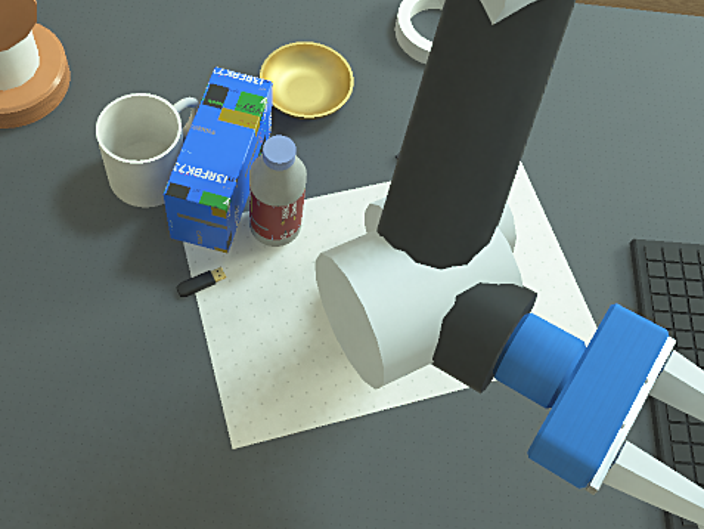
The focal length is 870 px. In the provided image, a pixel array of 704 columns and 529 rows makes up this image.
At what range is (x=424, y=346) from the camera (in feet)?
1.80

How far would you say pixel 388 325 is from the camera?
20.99 inches

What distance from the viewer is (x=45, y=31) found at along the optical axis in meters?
0.95

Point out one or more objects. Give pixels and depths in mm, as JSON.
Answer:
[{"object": "USB stick", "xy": [199, 282], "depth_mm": 861}, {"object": "mug", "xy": [140, 139], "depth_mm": 928}, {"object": "bottle", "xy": [276, 192], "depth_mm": 805}, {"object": "bowl", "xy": [307, 80], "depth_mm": 991}]

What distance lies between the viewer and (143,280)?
34.11 inches

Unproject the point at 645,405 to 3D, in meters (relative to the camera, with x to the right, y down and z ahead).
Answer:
(0.285, 0.137, 0.866)

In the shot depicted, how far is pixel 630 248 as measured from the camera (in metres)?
0.94

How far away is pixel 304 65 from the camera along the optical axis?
1.00 meters

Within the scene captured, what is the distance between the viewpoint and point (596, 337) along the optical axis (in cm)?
55.1

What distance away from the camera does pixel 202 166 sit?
824 millimetres

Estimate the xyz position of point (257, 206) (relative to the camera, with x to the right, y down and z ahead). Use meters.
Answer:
(-0.092, -0.057, 0.835)
